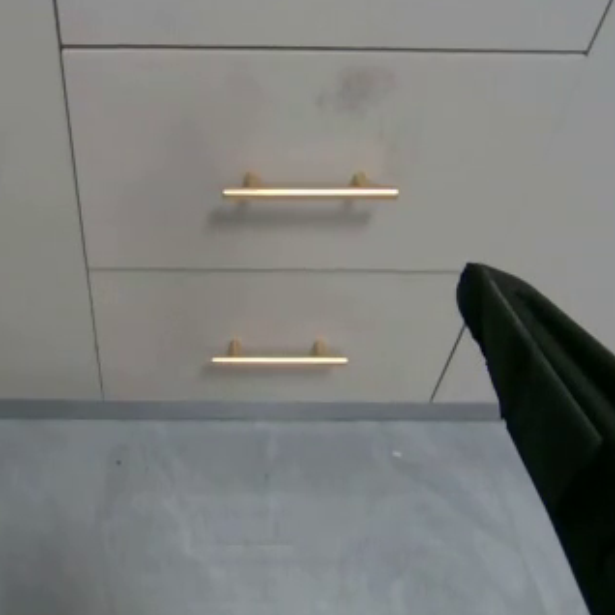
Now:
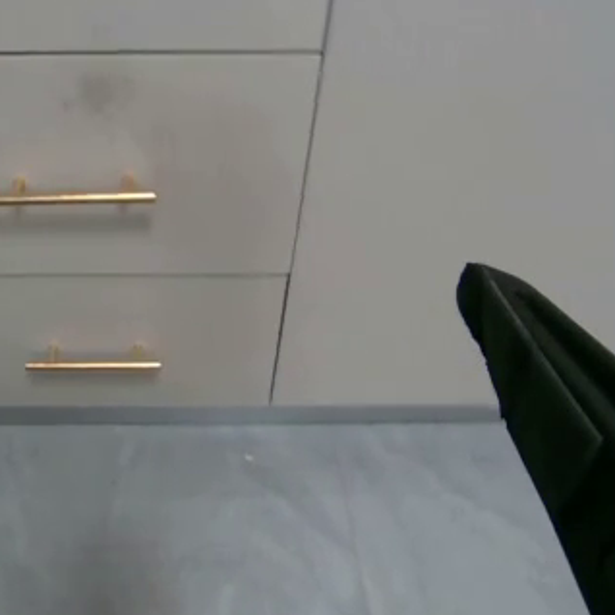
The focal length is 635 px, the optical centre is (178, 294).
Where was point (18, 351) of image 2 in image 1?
[199, 345]
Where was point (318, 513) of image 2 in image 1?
[475, 510]
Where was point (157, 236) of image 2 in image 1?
[368, 233]
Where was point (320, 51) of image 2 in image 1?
[584, 51]
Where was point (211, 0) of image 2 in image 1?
[497, 2]
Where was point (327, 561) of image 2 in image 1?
[492, 558]
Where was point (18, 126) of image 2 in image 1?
[268, 120]
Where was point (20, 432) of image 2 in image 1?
[168, 426]
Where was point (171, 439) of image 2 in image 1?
[320, 436]
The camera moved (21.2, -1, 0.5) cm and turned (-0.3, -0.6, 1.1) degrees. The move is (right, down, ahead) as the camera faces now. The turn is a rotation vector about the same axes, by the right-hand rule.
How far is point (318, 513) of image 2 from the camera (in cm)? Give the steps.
Match in image 1: (475, 510)
Lens distortion: small
Corrected for the turn = (475, 510) rotated by (0.3, 0.6, -1.1) degrees = (487, 502)
Parallax in x = 487 - 318 = 169 px
Pixels from centre = 487 - 178 = 309 px
Depth = (focal length × move right - pixels from centre × move ahead) / parallax = (635 × 21.2 - 309 × 0.5) / 169 = (13462 - 154.5) / 169 = 13307.5 / 169 = 78.7 cm
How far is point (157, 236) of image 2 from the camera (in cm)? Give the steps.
Match in image 1: (368, 233)
Lens distortion: small
Corrected for the turn = (368, 233) rotated by (0.3, 0.6, -1.1) degrees = (374, 226)
Parallax in x = 374 - 157 = 217 px
Pixels from centre = 374 - 178 = 196 px
Depth = (focal length × move right - pixels from centre × move ahead) / parallax = (635 × 21.2 - 196 × 0.5) / 217 = (13462 - 98) / 217 = 13364 / 217 = 61.6 cm
